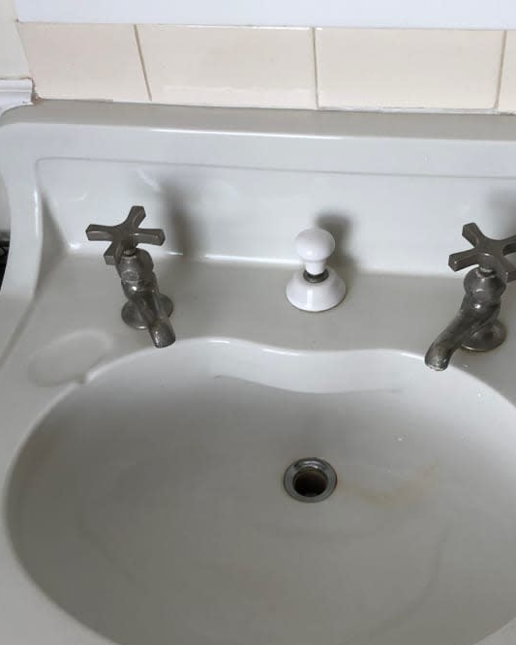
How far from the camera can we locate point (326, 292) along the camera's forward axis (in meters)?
0.79

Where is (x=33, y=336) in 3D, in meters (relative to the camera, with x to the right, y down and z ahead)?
(-0.22, 0.01, 0.80)

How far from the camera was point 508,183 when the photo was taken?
28.5 inches

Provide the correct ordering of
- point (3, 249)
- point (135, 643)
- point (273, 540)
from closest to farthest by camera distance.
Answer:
1. point (135, 643)
2. point (273, 540)
3. point (3, 249)

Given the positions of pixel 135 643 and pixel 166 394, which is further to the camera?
pixel 166 394

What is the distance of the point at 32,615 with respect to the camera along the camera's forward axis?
591 mm

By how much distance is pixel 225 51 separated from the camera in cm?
74

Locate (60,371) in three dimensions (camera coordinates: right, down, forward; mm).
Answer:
(-188, 47, 774)

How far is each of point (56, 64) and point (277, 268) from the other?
0.29 meters

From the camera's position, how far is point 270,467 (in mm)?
806

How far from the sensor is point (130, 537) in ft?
2.41

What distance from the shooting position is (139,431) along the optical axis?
0.80 m

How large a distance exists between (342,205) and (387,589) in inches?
14.1

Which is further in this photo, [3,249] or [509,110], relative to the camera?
[3,249]

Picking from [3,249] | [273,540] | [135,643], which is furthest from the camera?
[3,249]

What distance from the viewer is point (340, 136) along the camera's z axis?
730 millimetres

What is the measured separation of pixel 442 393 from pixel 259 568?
233 millimetres

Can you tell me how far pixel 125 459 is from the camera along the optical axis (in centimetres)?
79

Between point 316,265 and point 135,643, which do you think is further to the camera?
point 316,265

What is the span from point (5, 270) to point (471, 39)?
0.54 meters

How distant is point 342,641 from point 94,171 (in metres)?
0.50

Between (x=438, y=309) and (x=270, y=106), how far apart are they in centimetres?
25

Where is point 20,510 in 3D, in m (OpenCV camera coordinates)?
(-0.20, 0.16, 0.68)
